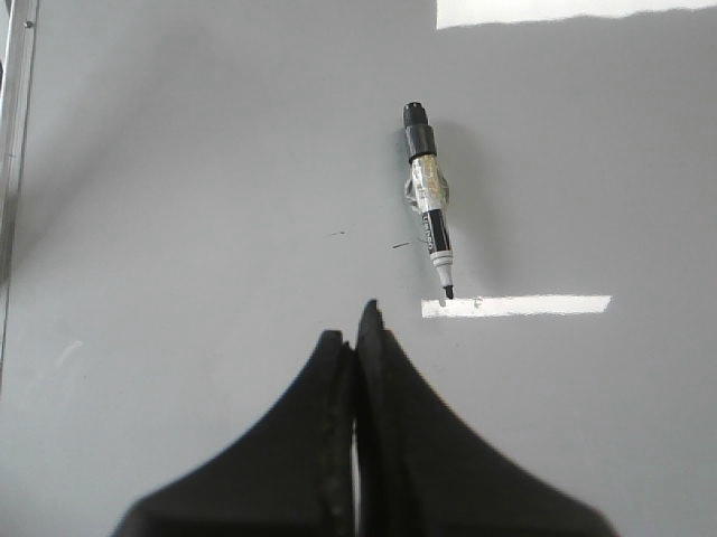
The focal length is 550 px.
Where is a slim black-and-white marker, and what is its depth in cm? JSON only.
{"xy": [428, 201], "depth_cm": 35.8}
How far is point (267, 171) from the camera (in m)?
0.39
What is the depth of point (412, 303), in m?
0.37
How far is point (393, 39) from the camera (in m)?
0.41
